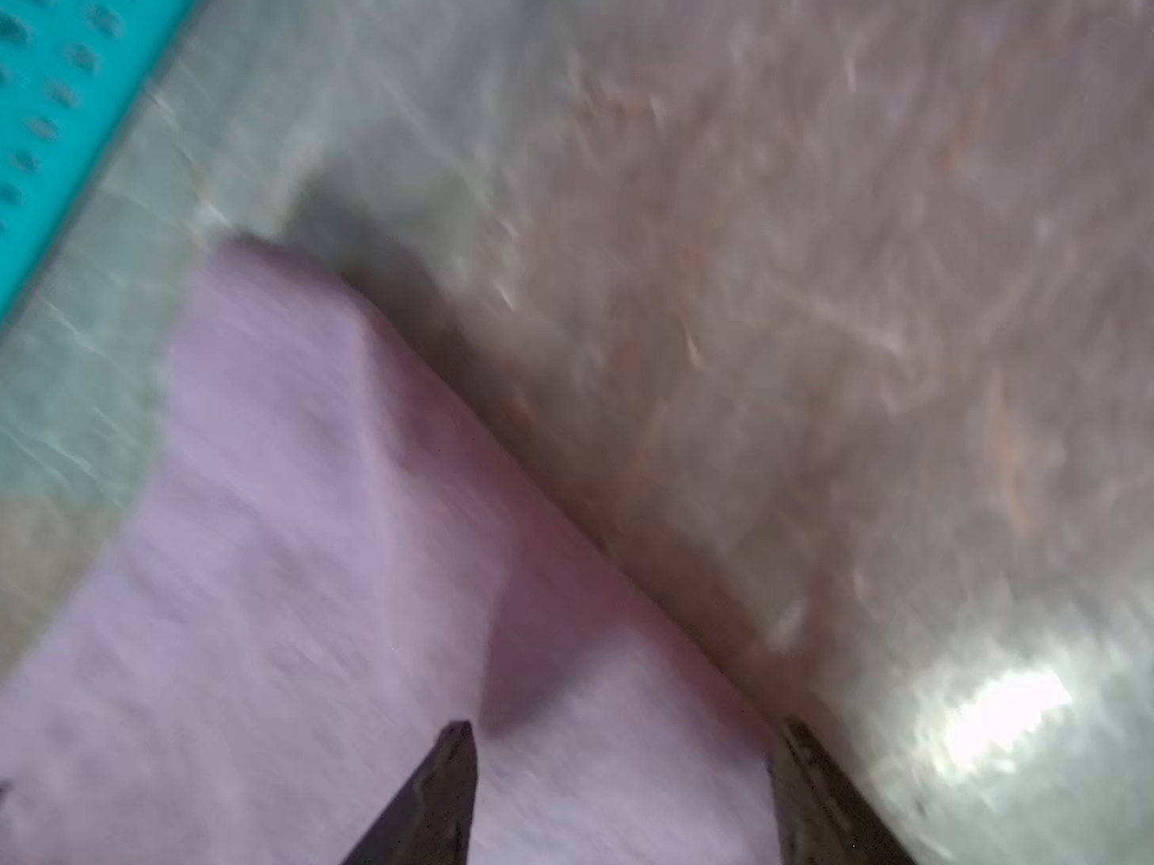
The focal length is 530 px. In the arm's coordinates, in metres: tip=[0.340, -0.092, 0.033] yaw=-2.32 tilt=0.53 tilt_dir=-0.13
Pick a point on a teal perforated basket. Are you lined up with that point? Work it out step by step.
Teal perforated basket: at (6, 78)
Spot straight below the gripper: (657, 696)
Error right in the picture ≈ -0.143 m
Error up in the picture ≈ 0.128 m
Picture right, in the arm's axes = (cos(yaw), sin(yaw)) = (cos(-2.32), sin(-2.32)) = (-0.681, -0.732)
Picture up, in the arm's axes = (-sin(yaw), cos(yaw)) = (0.732, -0.681)
Move = error right × picture right + error up × picture up = -0.143 × (-0.681, -0.732) + 0.128 × (0.732, -0.681) = (0.191, 0.018) m
Goal = tip + move = (0.340, -0.092) + (0.191, 0.018) = (0.531, -0.074) m
Length of the move = √(0.191² + 0.018²) = 0.192 m
Lined up (within 0.02 m)? 0.192 ≥ 0.02, so no
